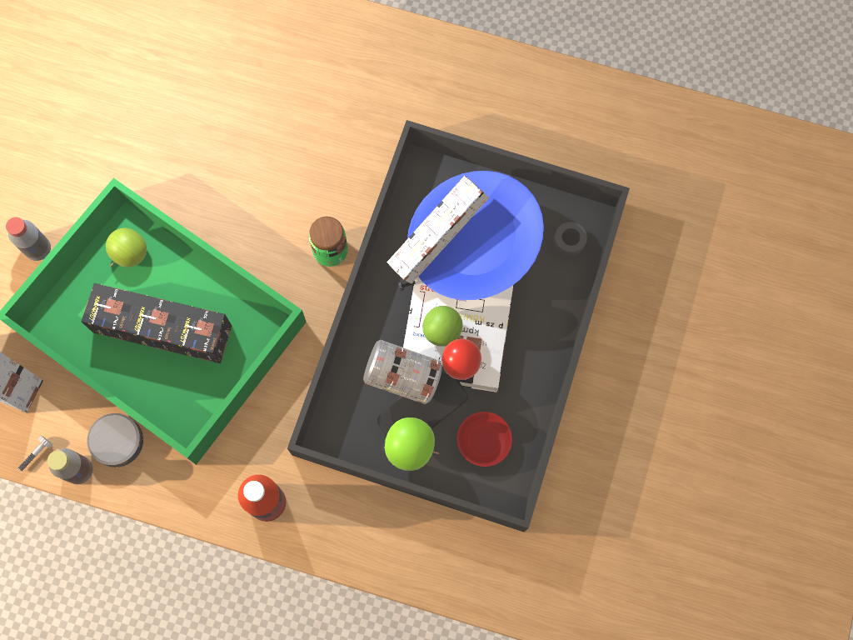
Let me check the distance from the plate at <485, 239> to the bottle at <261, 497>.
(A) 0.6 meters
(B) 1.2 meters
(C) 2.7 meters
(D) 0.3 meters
(A) 0.6 meters
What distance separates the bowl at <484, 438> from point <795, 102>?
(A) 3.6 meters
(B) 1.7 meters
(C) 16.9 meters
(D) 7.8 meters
(B) 1.7 meters
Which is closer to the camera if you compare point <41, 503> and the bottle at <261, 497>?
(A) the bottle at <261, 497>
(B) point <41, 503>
(A) the bottle at <261, 497>
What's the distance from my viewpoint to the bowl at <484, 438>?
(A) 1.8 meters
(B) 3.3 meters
(A) 1.8 meters
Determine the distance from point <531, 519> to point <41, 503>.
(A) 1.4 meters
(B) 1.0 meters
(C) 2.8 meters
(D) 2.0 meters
(A) 1.4 meters
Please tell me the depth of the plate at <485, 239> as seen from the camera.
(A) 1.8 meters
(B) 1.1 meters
(A) 1.8 meters
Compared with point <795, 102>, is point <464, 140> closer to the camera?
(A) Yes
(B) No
(A) Yes
